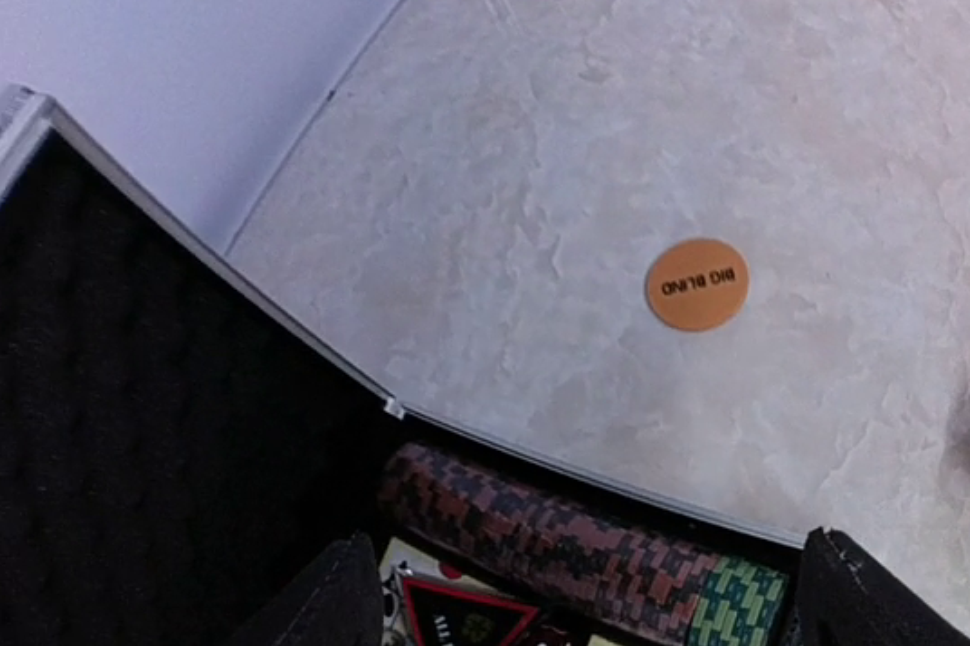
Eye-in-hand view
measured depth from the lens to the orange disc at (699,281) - 0.299 meters
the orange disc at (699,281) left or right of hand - right
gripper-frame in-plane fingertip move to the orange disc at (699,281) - 0.056 meters to the right; 0.055 meters down
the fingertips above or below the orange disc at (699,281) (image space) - below
